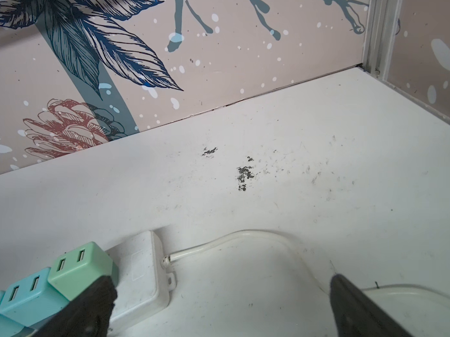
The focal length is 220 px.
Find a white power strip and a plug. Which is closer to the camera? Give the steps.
White power strip: at (145, 284), depth ≈ 21.4 cm
Plug: at (31, 300), depth ≈ 18.5 cm
Comparison: 18.5 < 21.4
Answer: plug
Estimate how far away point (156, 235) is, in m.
0.263
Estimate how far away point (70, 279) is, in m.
0.193
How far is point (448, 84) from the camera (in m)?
0.345
